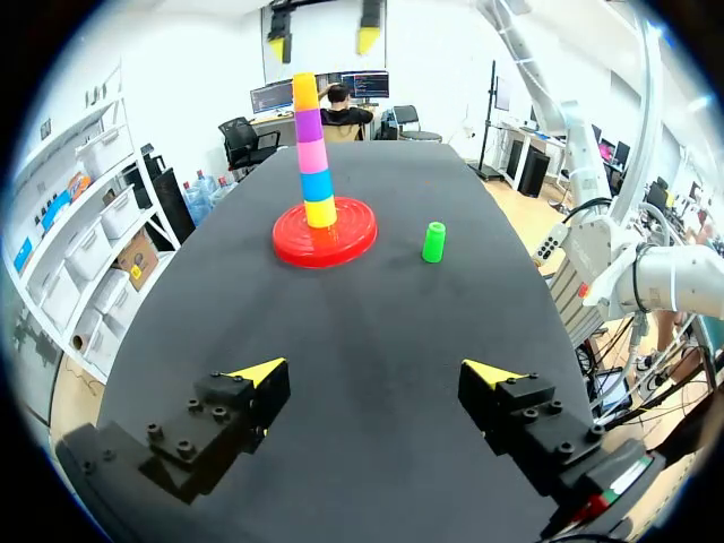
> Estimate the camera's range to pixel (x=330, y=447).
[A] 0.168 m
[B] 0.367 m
A
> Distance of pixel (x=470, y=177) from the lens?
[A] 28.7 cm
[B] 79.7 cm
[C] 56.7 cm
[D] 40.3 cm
C
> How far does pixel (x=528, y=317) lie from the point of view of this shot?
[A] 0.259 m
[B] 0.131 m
A
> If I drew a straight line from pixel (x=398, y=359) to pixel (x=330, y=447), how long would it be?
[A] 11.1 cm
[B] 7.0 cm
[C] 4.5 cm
A
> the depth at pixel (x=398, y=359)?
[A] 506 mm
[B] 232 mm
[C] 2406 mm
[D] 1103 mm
B
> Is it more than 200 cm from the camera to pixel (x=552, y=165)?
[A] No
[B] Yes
B
